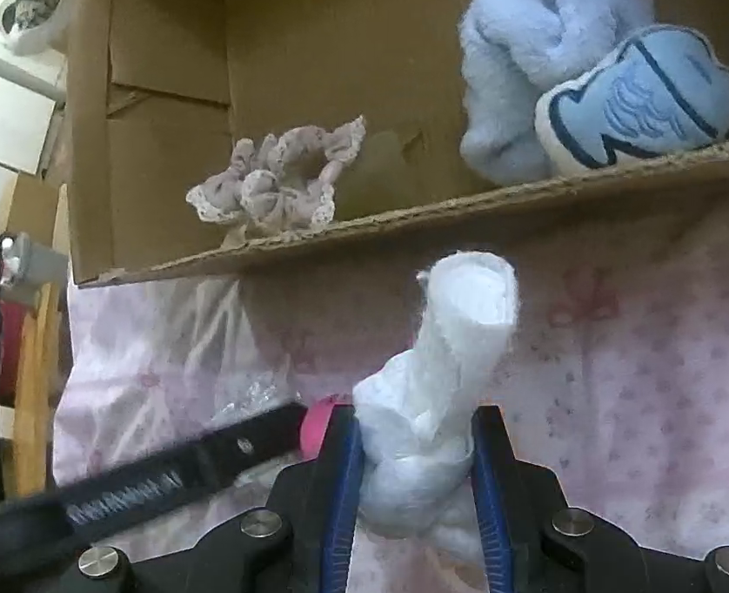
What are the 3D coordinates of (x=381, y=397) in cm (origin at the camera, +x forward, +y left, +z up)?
(11.3, -0.3, -2.1)

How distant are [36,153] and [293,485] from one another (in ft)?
9.394

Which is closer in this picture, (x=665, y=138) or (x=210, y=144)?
(x=665, y=138)

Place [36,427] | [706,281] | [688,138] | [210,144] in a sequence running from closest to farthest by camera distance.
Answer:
[688,138] → [706,281] → [210,144] → [36,427]

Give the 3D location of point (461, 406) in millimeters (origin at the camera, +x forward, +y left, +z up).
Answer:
(98, -18, -21)

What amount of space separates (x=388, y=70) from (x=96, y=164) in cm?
14.2

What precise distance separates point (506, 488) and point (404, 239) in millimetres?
143

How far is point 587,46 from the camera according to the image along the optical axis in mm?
134

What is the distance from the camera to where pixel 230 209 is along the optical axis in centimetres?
21.2

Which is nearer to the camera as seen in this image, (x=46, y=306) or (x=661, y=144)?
(x=661, y=144)

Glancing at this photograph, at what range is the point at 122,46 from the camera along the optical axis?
234mm

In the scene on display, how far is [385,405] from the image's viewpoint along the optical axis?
0.111m

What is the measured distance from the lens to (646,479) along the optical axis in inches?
5.35

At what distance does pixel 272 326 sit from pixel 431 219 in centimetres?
15.2

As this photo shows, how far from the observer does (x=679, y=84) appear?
0.117 m

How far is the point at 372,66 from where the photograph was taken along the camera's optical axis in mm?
232

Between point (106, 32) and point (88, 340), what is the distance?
23.7cm

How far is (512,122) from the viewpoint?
0.533 feet

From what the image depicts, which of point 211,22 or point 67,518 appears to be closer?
point 67,518

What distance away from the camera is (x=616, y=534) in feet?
0.229

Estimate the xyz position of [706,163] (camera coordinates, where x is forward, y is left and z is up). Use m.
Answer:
(0.081, -0.062, 0.025)

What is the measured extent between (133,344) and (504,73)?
28.0 cm

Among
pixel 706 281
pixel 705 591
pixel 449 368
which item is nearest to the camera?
pixel 705 591
